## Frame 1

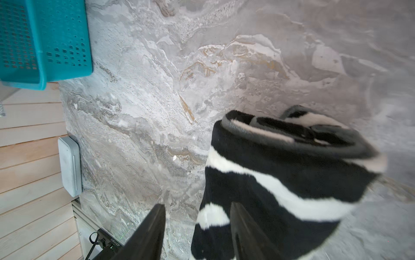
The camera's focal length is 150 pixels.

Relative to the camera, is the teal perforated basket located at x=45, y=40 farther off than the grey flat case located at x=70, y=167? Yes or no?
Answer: no
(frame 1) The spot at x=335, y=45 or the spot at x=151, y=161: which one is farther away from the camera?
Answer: spot at x=151, y=161
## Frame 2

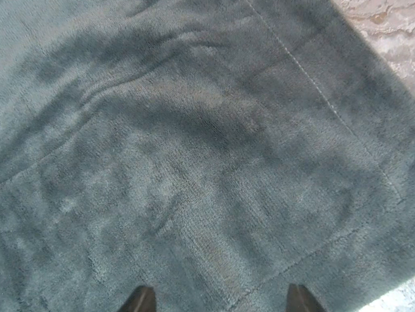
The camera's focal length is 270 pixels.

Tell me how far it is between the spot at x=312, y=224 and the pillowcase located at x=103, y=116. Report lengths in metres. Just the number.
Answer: 0.187
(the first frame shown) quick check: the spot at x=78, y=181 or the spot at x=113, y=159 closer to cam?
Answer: spot at x=113, y=159
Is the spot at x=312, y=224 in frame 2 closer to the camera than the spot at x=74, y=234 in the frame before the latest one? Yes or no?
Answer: yes
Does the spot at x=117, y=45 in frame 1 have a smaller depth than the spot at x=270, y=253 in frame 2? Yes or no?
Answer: no
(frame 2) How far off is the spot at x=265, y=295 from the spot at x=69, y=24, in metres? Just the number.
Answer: 0.271
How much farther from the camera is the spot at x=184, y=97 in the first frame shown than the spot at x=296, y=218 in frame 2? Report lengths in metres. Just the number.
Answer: 0.059
